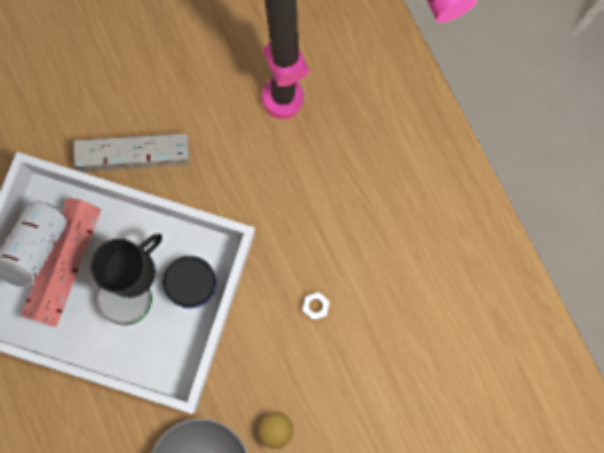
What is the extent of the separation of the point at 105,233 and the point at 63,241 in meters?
0.082

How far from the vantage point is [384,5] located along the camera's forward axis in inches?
58.45

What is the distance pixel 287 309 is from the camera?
1372 mm

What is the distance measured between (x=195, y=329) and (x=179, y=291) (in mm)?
72

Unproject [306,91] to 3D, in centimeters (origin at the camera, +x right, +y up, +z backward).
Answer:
(0.7, 23.8, -144.6)

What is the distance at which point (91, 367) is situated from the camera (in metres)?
1.335

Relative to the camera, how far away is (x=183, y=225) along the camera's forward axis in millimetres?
1386

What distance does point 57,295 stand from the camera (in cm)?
131.3

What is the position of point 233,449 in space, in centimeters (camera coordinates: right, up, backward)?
(-10.7, -34.9, -130.7)

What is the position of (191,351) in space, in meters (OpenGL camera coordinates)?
(-0.179, -0.203, -1.348)

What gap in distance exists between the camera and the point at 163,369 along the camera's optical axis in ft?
4.398

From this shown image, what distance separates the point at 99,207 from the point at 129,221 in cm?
5.6

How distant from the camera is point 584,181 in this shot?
2.372 meters

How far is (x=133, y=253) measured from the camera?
4.365ft

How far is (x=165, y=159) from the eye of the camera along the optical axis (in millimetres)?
1369
